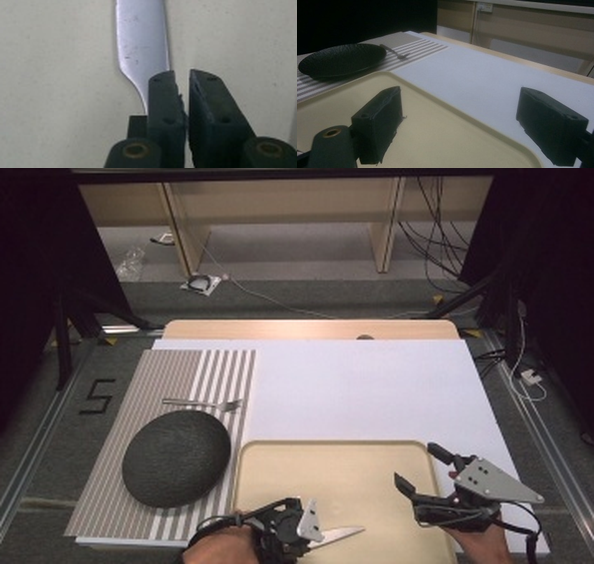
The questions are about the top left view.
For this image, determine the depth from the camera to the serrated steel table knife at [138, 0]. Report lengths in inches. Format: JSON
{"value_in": 6}
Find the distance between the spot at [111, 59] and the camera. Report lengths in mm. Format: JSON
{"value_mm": 141}
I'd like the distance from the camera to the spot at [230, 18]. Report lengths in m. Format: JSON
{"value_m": 0.14}
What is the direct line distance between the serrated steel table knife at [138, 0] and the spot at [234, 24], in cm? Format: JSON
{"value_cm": 4}
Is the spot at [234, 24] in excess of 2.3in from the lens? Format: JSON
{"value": true}
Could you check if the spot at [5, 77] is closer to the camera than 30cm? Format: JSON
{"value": true}
